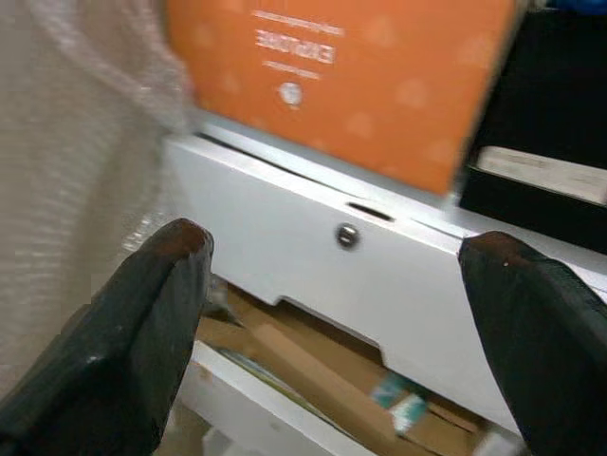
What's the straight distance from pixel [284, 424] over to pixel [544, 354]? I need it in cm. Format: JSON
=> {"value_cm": 40.0}
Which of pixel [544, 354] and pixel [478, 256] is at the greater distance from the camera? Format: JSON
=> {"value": "pixel [478, 256]"}
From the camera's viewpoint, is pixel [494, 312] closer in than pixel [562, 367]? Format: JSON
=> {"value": false}
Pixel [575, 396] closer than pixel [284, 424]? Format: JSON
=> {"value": true}
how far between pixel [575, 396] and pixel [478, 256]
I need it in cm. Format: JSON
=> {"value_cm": 3.6}
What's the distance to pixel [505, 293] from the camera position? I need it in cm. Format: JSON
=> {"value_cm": 7.9}
